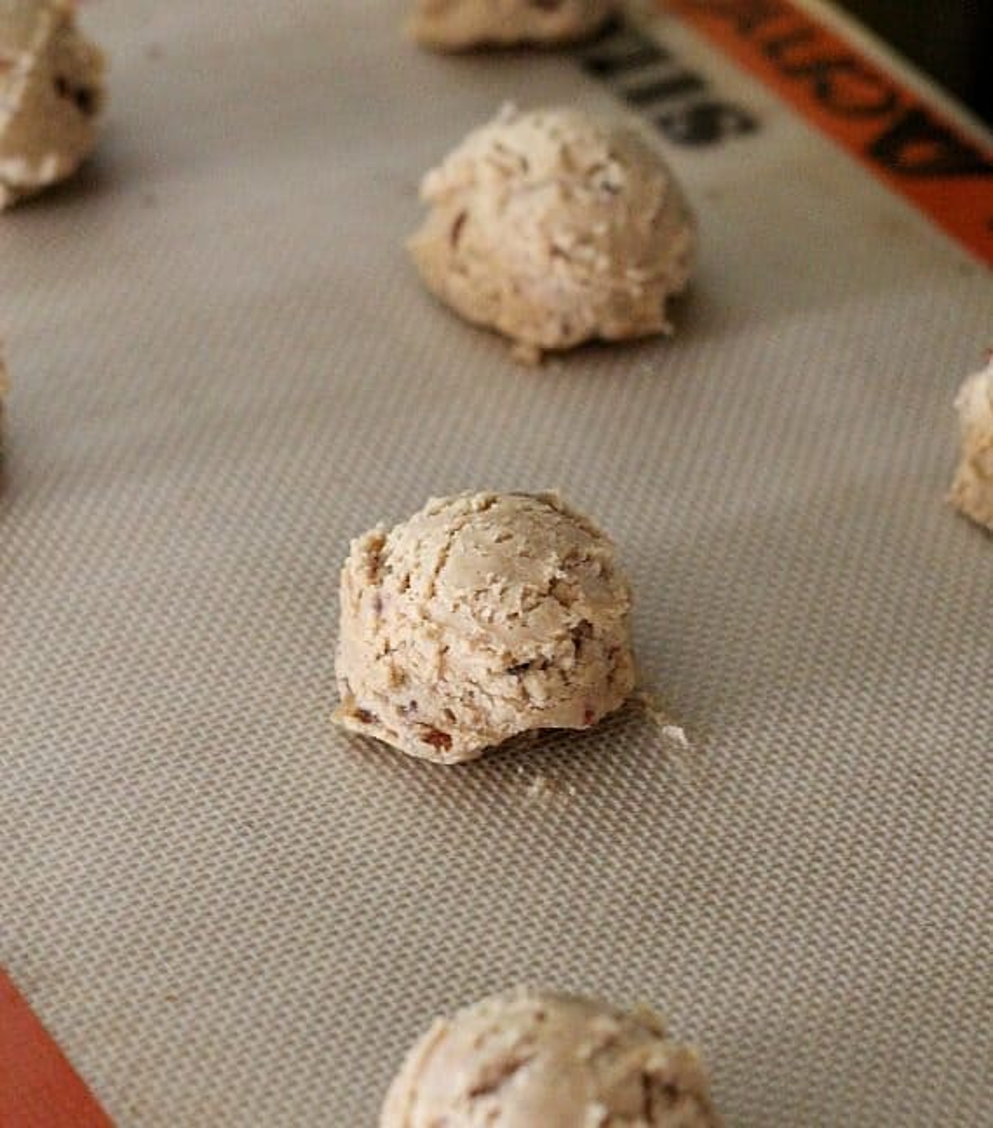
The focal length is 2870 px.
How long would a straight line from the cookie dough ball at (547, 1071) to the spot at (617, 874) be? 2.1 inches
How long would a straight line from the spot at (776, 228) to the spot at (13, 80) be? 5.3 inches
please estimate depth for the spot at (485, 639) 15.4 inches
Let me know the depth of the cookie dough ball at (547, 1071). 13.3 inches
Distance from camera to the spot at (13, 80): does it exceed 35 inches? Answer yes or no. no
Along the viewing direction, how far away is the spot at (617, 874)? 15.3 inches
